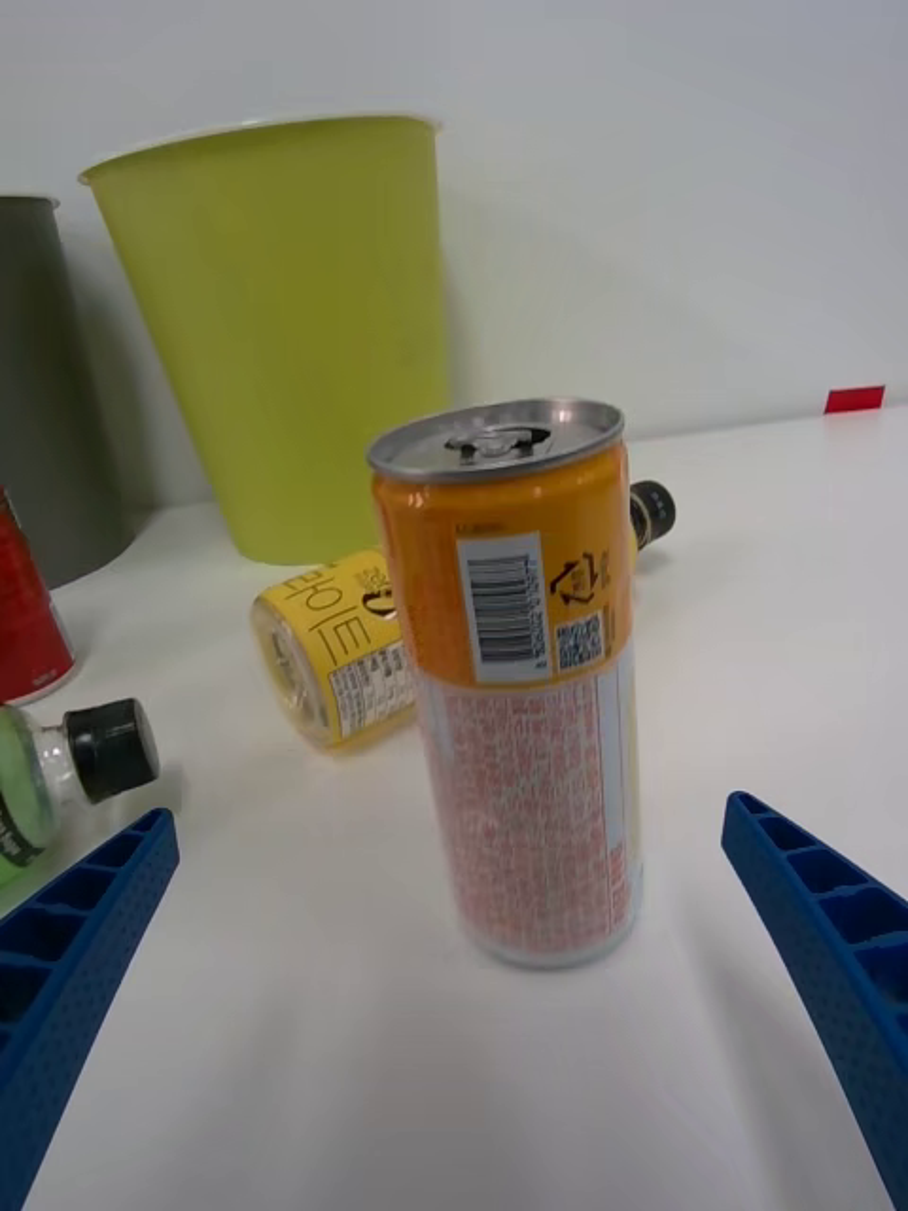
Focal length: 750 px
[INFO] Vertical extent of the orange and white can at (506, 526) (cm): 13.5
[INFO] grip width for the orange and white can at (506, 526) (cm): 4.7
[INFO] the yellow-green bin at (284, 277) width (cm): 16.6
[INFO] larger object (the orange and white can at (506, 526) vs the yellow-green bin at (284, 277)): yellow-green bin
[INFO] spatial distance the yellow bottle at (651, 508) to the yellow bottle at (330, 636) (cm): 18.0
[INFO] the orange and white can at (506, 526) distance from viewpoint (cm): 13.1
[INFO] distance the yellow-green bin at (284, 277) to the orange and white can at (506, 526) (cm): 30.3
